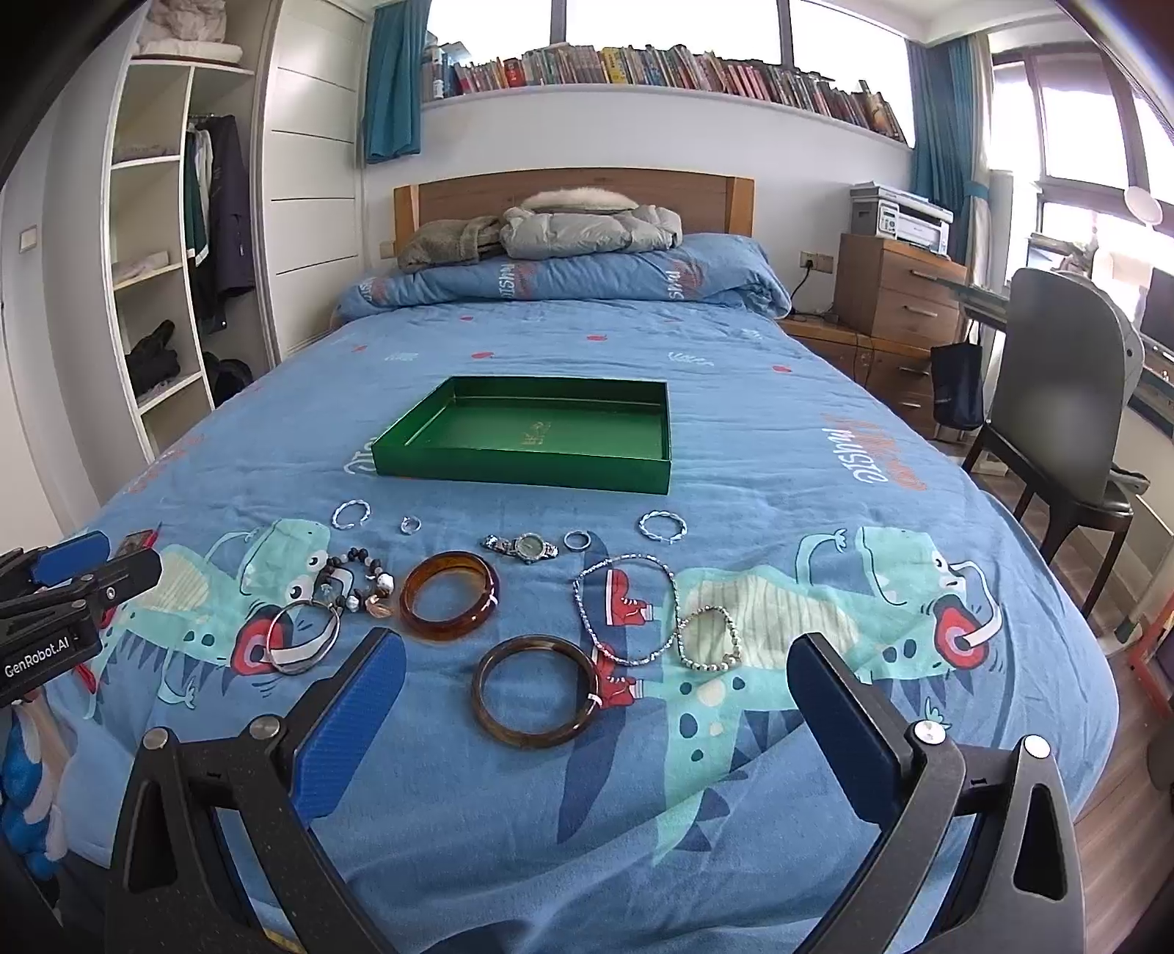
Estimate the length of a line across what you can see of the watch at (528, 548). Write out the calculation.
Real size ≈ 5.7 cm
Edge pixels: (485, 548), (556, 548)
Size in the image = 556 - 485 = 71 px
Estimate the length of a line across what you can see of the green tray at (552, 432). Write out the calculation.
Real size ≈ 31.3 cm
Edge pixels: (397, 420), (669, 438)
Size in the image = sqrt((669 - 397)^2 + (438 - 420)^2) = 273 px
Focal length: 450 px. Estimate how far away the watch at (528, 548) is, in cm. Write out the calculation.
Depth = focal length * real size / size in the image = 450 * 5.7 / 71 = 36.1 cm
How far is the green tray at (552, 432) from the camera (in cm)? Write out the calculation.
Depth = focal length * real size / size in the image = 450 * 31.3 / 273 = 51.6 cm
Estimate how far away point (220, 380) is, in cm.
117.3
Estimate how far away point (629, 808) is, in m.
0.194
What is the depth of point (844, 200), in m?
1.501
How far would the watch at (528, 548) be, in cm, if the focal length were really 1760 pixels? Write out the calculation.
Depth = focal length * real size / size in the image = 1760 * 5.7 / 71 = 141.3 cm
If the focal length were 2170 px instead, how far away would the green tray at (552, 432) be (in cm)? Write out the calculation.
Depth = focal length * real size / size in the image = 2170 * 31.3 / 273 = 248.8 cm
